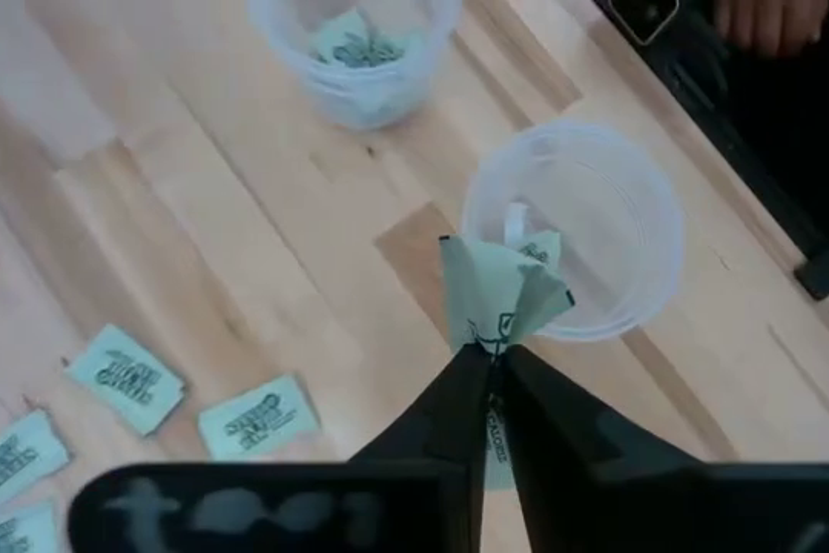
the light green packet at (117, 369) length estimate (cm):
6.0
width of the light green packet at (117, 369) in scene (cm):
3.5
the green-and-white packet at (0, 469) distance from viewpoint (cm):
26.6
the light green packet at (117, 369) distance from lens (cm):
28.0
